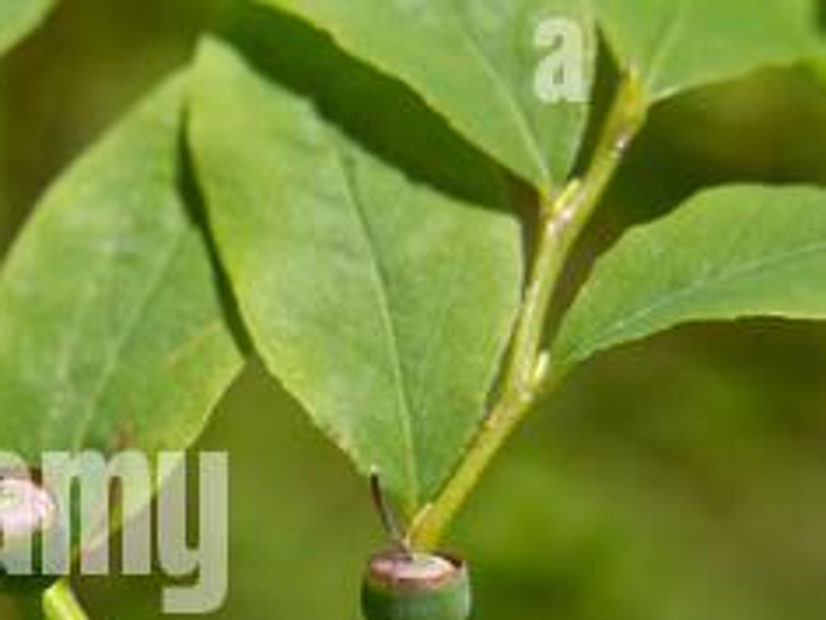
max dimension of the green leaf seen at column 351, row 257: 0.029 m
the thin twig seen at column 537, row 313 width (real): 0.002 m
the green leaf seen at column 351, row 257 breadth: 0.015 m
